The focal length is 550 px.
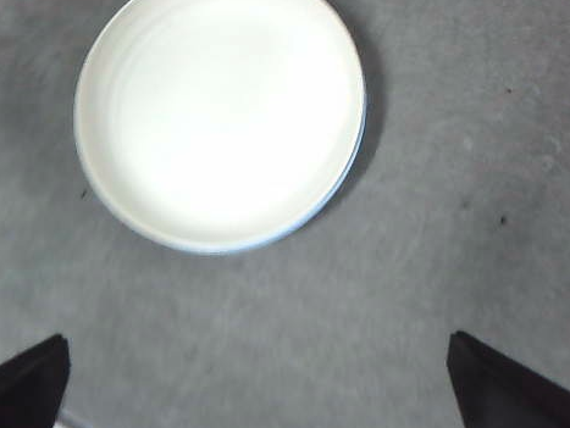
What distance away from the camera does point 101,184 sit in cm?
38.3

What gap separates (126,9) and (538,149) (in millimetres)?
298

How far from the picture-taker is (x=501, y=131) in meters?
0.367

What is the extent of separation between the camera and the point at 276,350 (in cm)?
37.2

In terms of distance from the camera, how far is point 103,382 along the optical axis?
0.392 metres

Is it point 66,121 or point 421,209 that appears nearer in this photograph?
point 421,209

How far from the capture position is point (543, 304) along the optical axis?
1.137ft

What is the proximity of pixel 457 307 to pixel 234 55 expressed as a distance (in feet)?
0.757

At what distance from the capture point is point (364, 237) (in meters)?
0.373

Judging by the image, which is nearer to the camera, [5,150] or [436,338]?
[436,338]

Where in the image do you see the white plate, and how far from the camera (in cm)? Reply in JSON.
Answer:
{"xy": [220, 105], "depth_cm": 39.4}

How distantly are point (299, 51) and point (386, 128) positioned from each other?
80mm

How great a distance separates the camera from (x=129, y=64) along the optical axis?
15.92 inches

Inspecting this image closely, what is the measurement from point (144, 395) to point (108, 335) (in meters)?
0.051

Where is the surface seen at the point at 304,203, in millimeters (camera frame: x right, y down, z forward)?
(13, -7, 362)

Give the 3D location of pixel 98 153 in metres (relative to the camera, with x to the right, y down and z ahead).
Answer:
(-0.134, -0.044, 0.391)

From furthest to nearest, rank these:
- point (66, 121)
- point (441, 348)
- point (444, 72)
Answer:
1. point (66, 121)
2. point (444, 72)
3. point (441, 348)

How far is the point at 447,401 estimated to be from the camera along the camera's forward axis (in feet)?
1.141
